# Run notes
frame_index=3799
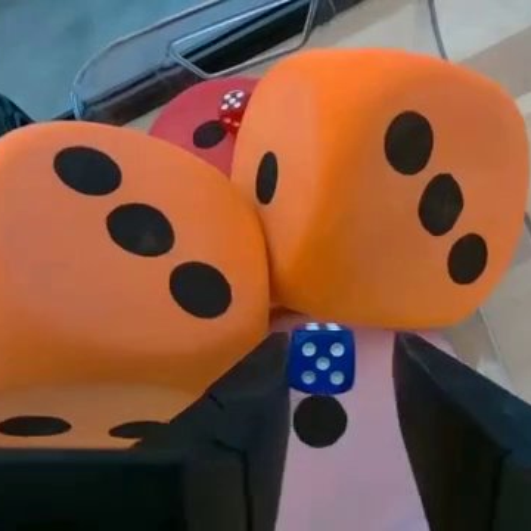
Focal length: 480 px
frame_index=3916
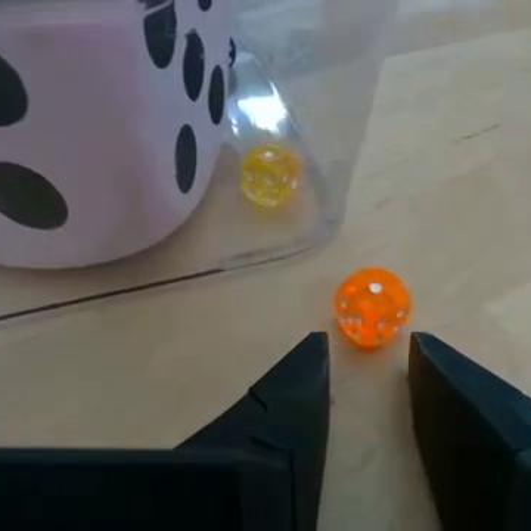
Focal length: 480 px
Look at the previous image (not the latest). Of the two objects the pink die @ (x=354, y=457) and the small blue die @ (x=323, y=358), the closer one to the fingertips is the small blue die.
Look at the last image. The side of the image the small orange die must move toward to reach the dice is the left.
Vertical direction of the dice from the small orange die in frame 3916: up
